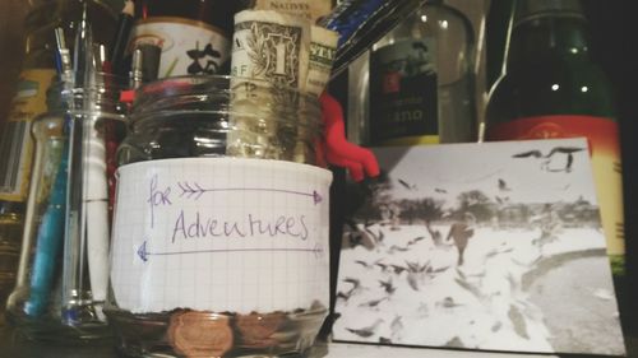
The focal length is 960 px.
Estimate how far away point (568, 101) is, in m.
0.508
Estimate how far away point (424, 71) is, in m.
0.527
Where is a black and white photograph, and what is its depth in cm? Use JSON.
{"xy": [479, 251], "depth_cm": 46.7}
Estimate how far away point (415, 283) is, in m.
0.469
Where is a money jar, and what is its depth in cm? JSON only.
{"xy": [220, 221], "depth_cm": 40.0}
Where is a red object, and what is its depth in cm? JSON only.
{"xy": [343, 147], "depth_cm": 46.1}
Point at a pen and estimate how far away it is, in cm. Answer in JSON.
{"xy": [50, 214], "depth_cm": 46.0}
